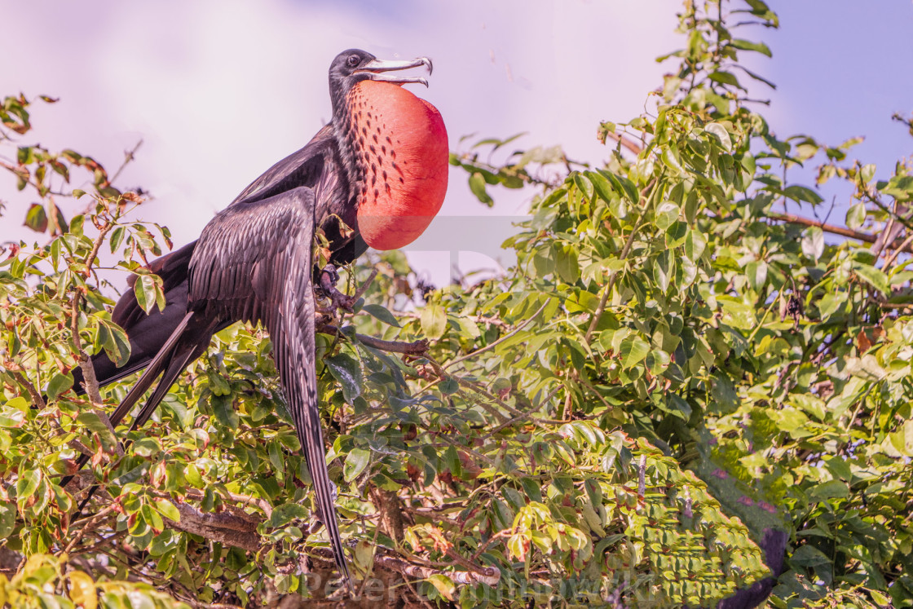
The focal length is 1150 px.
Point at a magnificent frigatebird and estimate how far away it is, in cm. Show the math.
Position in the image: (276, 246)
Endpoints: (65, 480), (430, 63)
Span in pixels = √((430 − 65)² + (480 − 63)²) = 554 px
Physical span ≈ 89.0 cm
Depth = focal length × physical span / span in pixels = 1150 × 89.0 / 554 = 184.7 cm
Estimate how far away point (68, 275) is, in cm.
156.2
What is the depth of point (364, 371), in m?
1.766
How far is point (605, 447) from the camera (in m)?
1.768
